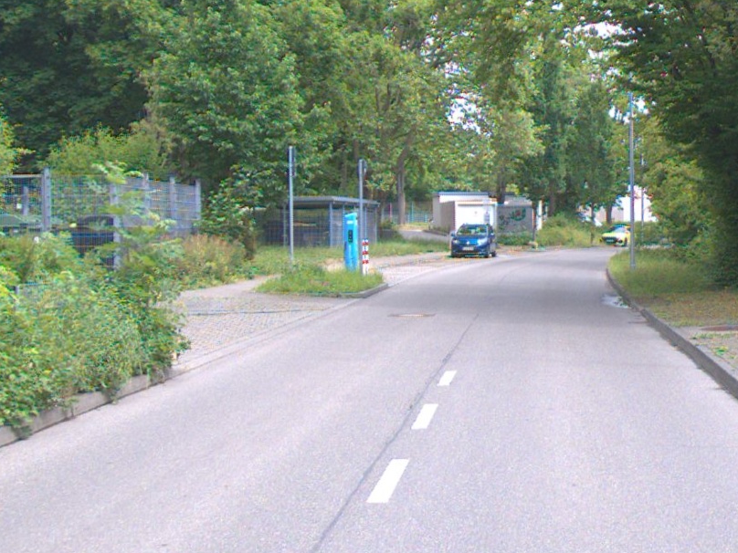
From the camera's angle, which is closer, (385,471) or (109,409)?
(385,471)

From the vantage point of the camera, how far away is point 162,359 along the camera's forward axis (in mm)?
14707

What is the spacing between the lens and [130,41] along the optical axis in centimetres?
5873

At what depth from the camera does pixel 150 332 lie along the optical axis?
14497 mm

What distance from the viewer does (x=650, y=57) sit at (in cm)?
2871

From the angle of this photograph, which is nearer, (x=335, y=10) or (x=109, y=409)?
(x=109, y=409)

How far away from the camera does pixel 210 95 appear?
1523 inches

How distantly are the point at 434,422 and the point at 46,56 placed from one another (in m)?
45.0

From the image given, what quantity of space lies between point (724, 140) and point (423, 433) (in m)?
19.5

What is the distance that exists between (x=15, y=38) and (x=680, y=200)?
23689 millimetres

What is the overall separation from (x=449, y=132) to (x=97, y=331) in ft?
212

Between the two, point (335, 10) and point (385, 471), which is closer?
point (385, 471)

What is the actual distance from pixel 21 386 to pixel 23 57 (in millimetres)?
45487

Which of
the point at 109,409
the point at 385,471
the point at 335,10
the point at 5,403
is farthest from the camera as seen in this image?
the point at 335,10

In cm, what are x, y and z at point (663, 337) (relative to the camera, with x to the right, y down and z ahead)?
(415, 83, 2057)

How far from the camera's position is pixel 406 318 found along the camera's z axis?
24798 millimetres

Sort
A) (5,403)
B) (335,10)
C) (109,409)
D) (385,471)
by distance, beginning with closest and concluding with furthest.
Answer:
(385,471), (5,403), (109,409), (335,10)

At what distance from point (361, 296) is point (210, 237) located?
8229 mm

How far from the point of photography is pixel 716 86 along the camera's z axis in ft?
91.4

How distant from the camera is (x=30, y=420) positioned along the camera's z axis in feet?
35.7

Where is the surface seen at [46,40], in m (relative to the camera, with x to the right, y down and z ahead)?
(-11.15, -7.88, 53.57)

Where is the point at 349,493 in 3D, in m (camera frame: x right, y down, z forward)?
(-0.11, 1.21, 8.79)

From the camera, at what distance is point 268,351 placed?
18.5 meters
